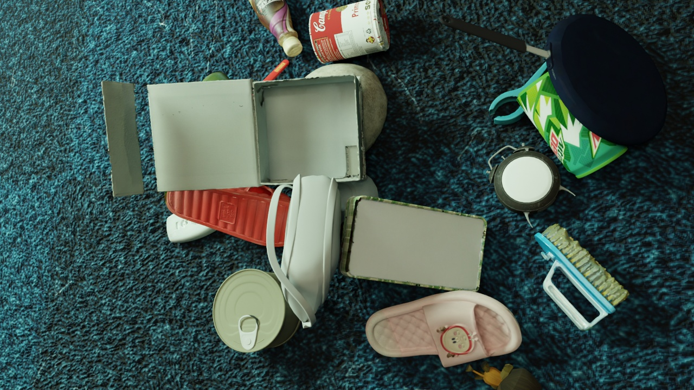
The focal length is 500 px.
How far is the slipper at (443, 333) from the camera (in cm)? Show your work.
Edge pixels: (372, 346), (513, 314)
Actual size parallel to the image plane ~ 20.4 cm
Apparent size = sqrt((513 - 372)**2 + (346 - 314)**2) = 145 px
Depth = focal length * actual size / apparent size = 500 * 20.4 / 145 = 70.3 cm
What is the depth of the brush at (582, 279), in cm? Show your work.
Edge pixels: (534, 235), (613, 312)
Actual size parallel to the image plane ~ 15.0 cm
Apparent size = sqrt((613 - 534)**2 + (312 - 235)**2) = 110 px
Depth = focal length * actual size / apparent size = 500 * 15.0 / 110 = 68.2 cm
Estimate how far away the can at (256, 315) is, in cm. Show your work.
Edge pixels: (213, 321), (300, 321)
Actual size parallel to the image plane ~ 14.1 cm
Apparent size = 300 - 213 = 87 px
Depth = focal length * actual size / apparent size = 500 * 14.1 / 87 = 81.0 cm
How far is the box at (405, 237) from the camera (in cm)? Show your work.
Edge pixels: (343, 234), (482, 253)
Actual size parallel to the image plane ~ 19.9 cm
Apparent size = sqrt((482 - 343)**2 + (253 - 234)**2) = 140 px
Depth = focal length * actual size / apparent size = 500 * 19.9 / 140 = 71.1 cm
